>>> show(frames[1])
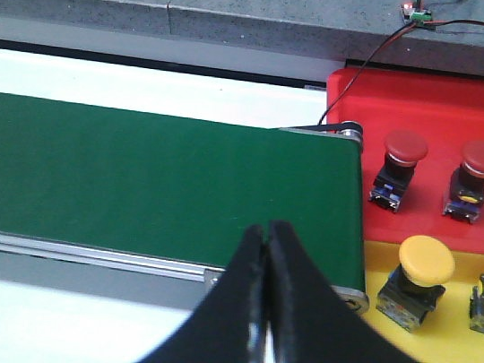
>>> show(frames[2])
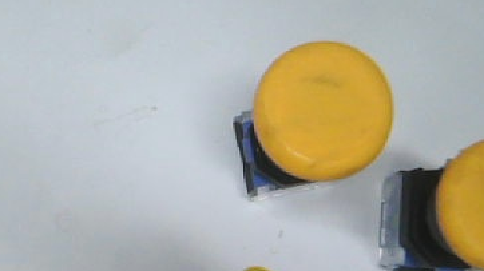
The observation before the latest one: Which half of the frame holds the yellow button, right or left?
right

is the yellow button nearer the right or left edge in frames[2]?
right

